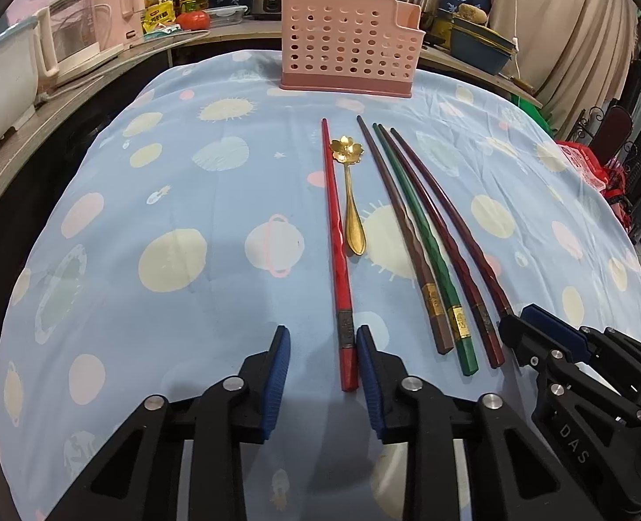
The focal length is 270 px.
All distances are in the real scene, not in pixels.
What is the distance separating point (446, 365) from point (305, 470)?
88mm

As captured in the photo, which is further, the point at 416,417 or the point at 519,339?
the point at 519,339

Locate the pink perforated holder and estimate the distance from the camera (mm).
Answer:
(350, 42), 255 mm

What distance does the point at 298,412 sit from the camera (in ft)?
0.350

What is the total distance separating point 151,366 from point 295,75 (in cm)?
35.6

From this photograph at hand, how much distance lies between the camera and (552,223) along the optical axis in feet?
0.660

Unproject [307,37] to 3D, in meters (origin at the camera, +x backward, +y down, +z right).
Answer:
(-0.250, -0.276, -0.017)

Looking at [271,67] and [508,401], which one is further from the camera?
[271,67]

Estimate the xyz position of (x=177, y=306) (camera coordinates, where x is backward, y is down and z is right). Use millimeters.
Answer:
(-129, 24, -77)

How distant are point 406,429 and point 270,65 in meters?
0.449

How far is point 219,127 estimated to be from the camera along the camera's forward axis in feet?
0.757

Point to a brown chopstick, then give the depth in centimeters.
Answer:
[403, 222], 17.5 centimeters

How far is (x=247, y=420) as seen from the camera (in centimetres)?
6.5

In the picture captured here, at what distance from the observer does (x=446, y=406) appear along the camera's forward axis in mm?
64

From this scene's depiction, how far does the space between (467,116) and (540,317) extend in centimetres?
32.6

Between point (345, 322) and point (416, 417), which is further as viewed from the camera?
point (345, 322)

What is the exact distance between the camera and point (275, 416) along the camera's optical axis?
7.8cm

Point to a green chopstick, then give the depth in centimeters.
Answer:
(432, 248), 16.4 centimeters

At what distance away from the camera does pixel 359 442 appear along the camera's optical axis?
0.329ft

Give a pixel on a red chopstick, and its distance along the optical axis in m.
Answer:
(336, 258), 0.154 m

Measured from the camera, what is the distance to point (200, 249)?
152 millimetres

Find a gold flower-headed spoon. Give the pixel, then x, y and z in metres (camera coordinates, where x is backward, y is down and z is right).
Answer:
(351, 205), at (-0.181, -0.037, 0.021)
